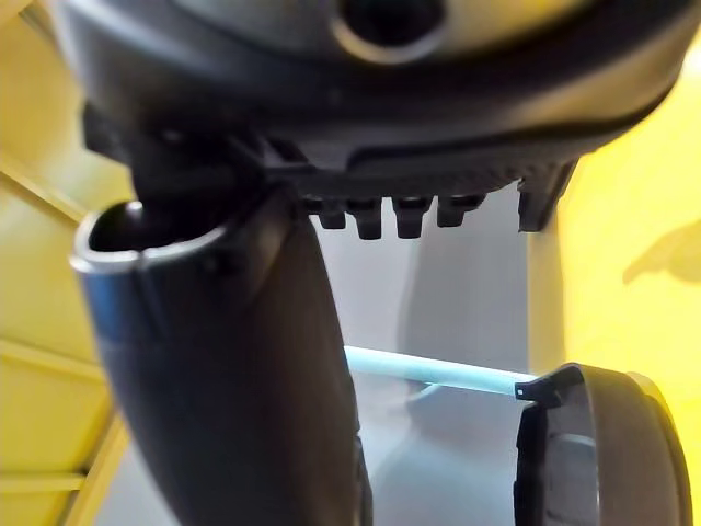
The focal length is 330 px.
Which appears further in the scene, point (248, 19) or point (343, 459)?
point (343, 459)

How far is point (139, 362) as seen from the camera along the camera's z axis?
4.8 cm

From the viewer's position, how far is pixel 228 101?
5.8 centimetres

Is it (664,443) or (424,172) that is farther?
(664,443)

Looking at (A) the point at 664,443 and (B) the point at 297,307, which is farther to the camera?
(A) the point at 664,443

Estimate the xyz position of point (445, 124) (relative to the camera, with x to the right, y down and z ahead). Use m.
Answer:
(0.016, -0.027, 0.061)

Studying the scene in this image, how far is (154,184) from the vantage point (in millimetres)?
63

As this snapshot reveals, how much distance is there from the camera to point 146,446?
0.173 feet

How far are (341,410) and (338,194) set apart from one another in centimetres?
5.1

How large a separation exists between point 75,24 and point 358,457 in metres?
0.111

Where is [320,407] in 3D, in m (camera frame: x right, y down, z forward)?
(-0.007, 0.027, 0.065)

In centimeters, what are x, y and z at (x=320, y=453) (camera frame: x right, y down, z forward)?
(-0.7, 3.7, 6.6)

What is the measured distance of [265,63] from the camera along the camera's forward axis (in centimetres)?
5.5

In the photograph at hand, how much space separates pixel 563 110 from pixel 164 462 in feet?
0.303

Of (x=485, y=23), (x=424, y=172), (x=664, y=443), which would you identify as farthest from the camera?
(x=664, y=443)

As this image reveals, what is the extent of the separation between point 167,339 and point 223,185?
0.031 meters

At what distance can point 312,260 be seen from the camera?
7.2 cm

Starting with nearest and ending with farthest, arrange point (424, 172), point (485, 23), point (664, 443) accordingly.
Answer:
1. point (485, 23)
2. point (424, 172)
3. point (664, 443)

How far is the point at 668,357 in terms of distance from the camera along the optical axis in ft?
0.600

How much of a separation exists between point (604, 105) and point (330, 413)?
81mm

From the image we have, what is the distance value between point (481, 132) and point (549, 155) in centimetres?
1.9

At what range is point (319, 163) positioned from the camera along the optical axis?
69 mm

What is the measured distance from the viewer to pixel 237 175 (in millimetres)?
65
